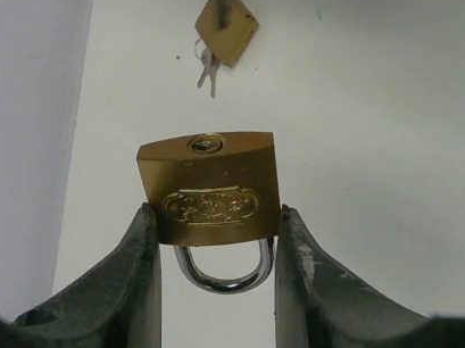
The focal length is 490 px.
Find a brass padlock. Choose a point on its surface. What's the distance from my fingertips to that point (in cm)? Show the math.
Where the fingertips would meet: at (223, 213), depth: about 14.9 cm
Brass padlock: at (207, 172), depth: about 12.9 cm
Forward = object depth - fingertip depth = 12.9 - 14.9 = -2.0 cm
Right of the fingertips: about -0.4 cm
Down from the fingertips: about -1.3 cm
Distance = sqrt(forward^2 + right^2 + down^2) = sqrt((-2.0)^2 + (-0.4)^2 + (-1.3)^2) = 2.4 cm
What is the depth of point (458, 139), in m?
0.321
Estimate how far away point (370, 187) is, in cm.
36.9
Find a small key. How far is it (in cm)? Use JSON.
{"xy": [210, 64], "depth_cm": 49.6}
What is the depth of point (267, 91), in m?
0.443
